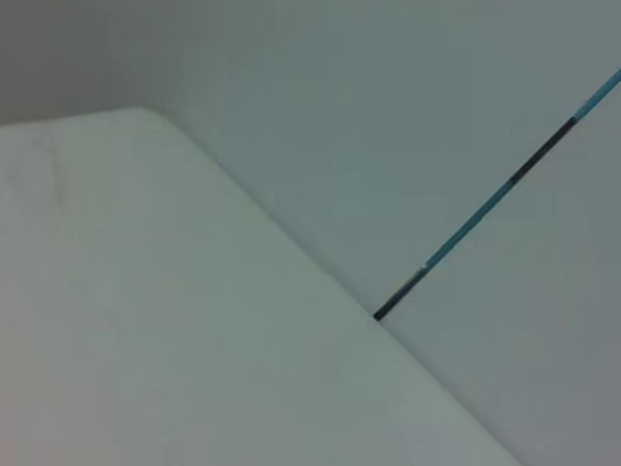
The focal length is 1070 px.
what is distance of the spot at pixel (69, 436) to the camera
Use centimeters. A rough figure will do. 29 cm.
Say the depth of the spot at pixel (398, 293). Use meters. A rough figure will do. 0.54 m.
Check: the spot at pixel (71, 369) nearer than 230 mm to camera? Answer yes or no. No.
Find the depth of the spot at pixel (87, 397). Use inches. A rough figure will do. 12 in.
